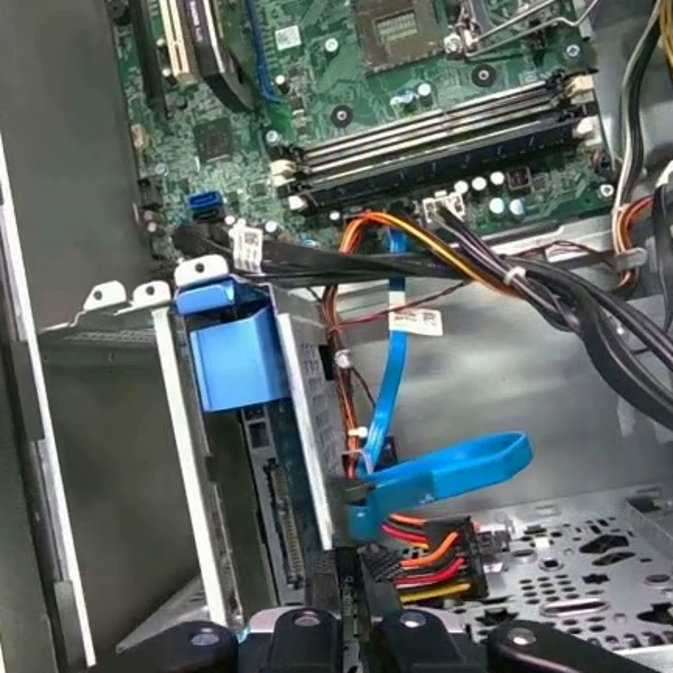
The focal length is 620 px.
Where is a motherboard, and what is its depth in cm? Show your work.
Location: (304, 94)
Opposite edges: (128, 110), (592, 90)
Size in pixels = sqrt((592 - 128)^2 + (110 - 90)^2) = 464 px
Actual size ≈ 24.8 cm
Depth = focal length * actual size / size in pixels = 620 * 24.8 / 464 = 33.1 cm
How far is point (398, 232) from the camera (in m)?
0.29
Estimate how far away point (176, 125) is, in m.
0.35
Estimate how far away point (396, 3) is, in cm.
32.4
